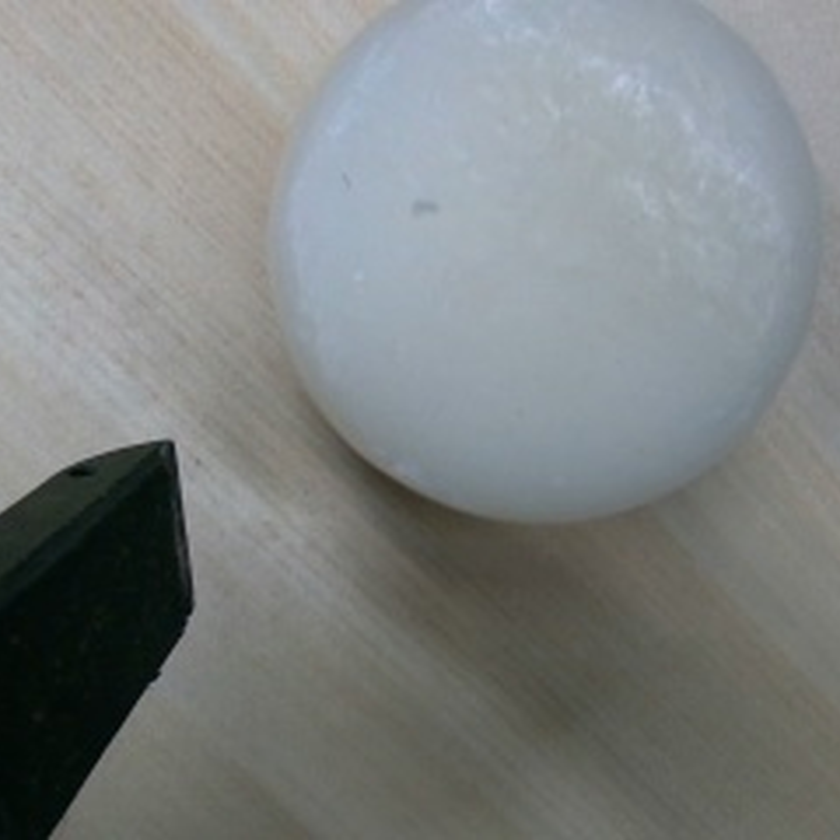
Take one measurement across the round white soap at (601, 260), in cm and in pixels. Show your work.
Real size ~ 6.3 cm
Edge pixels: (274, 260), (817, 260)
Size in the image = 817 - 274 = 543 px
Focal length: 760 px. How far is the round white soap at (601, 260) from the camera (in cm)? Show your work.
Depth = focal length * real size / size in the image = 760 * 6.3 / 543 = 8.8 cm
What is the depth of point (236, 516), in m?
0.123
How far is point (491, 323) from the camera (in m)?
0.084
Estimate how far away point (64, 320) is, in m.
0.117
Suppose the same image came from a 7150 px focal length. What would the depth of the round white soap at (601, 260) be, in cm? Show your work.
Depth = focal length * real size / size in the image = 7150 * 6.3 / 543 = 83.0 cm
